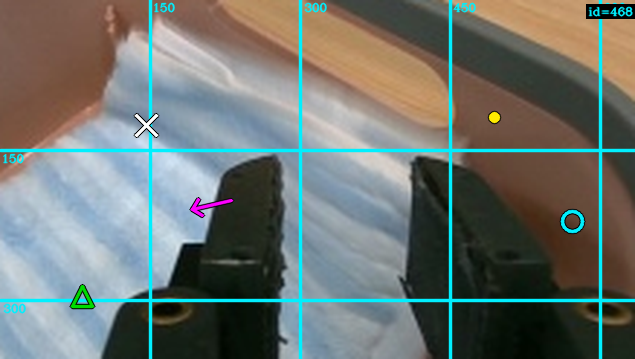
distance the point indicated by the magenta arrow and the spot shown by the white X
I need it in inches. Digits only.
1.3
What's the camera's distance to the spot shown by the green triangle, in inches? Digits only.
6.6
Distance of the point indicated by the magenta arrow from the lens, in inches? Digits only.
7.0
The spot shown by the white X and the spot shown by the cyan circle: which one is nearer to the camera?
spot shown by the cyan circle
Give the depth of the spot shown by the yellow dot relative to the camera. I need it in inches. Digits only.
5.2
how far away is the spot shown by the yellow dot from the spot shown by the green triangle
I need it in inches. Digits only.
4.5
